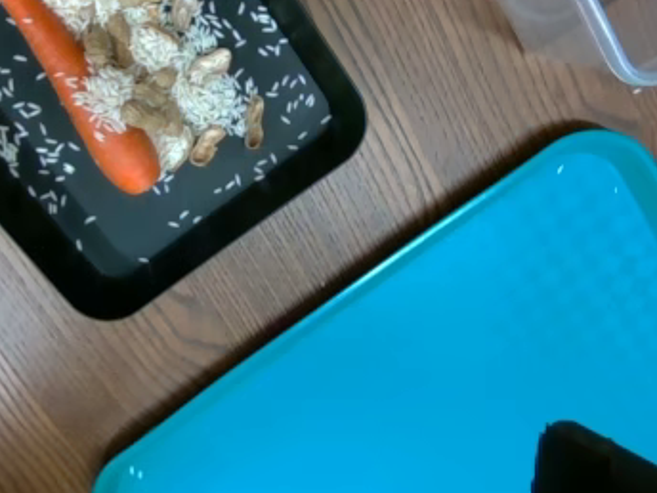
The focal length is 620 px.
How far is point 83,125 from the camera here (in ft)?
0.990

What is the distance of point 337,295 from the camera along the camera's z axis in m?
0.379

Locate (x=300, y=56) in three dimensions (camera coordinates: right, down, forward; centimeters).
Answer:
(-1.6, -10.4, 33.8)

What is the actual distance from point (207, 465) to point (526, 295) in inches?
9.22

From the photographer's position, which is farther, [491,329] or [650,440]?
[650,440]

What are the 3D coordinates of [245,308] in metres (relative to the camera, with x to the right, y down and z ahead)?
(-0.052, 0.038, 0.382)

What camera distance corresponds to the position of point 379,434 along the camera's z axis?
426mm

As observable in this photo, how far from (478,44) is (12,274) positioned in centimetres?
30.0

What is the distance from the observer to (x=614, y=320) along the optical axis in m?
0.435

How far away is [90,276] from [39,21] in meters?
0.143

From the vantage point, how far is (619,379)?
451mm

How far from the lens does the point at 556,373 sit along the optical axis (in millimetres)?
440

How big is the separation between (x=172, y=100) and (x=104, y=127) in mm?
43

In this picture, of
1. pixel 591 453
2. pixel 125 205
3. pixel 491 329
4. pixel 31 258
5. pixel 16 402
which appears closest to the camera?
pixel 591 453

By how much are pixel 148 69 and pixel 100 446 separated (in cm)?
24.0

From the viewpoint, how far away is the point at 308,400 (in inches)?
16.03

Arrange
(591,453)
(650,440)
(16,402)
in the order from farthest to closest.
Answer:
1. (650,440)
2. (16,402)
3. (591,453)

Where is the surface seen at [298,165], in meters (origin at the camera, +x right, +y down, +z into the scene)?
(-0.018, -0.046, 0.353)

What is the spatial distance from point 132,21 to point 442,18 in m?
0.171

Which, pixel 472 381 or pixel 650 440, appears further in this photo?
pixel 650 440

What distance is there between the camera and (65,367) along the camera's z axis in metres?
0.368

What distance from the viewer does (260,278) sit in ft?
1.239
